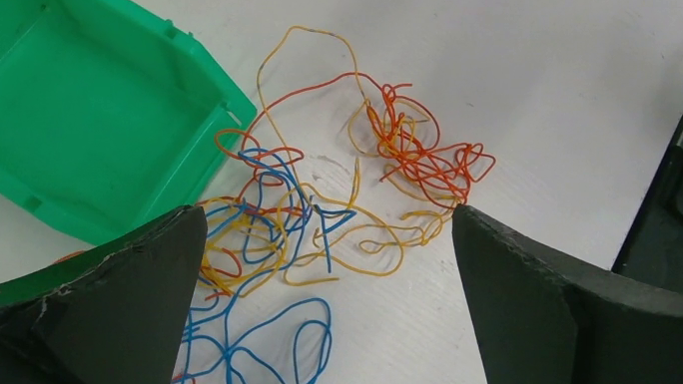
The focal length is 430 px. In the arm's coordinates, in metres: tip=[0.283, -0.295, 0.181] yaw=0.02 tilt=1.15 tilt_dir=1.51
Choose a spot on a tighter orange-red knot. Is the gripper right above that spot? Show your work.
Tighter orange-red knot: pixel (422, 154)
Going straight down, the gripper lands at: (285, 248)
Gap right in the image ≈ 0.103 m
Gap up in the image ≈ 0.073 m
Image right, in the arm's axes = (cos(yaw), sin(yaw)) = (cos(0.02), sin(0.02)) = (1.000, 0.020)
Image up, in the arm's axes = (-sin(yaw), cos(yaw)) = (-0.020, 1.000)
Move = gap right * image right + gap up * image up = 0.103 * (1.000, 0.020) + 0.073 * (-0.020, 1.000) = (0.102, 0.075) m
Target = tip + move = (0.283, -0.295) + (0.102, 0.075) = (0.385, -0.220) m
Length of the move = sqrt(0.102^2 + 0.075^2) = 0.127 m
Lined up (within 0.02 m)? 0.127 >= 0.02, so no
